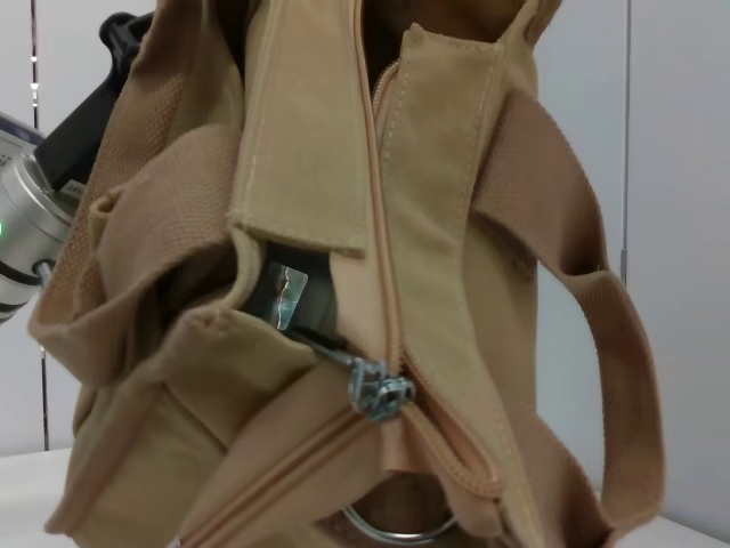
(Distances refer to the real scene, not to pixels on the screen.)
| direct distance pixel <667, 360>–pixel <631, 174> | 6.5 inches |
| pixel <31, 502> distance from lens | 23.9 inches |
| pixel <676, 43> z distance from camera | 23.1 inches |
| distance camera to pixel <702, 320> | 22.7 inches |
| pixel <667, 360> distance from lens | 23.4 inches |
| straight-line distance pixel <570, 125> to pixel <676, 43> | 4.4 inches |
